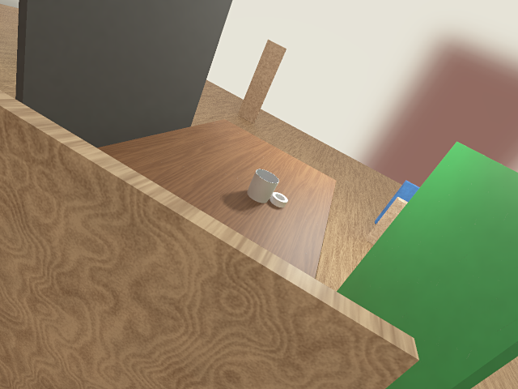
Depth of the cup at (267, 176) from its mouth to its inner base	6.1cm
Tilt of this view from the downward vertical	64 degrees
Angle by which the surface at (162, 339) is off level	90 degrees
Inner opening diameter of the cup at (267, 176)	6.7cm
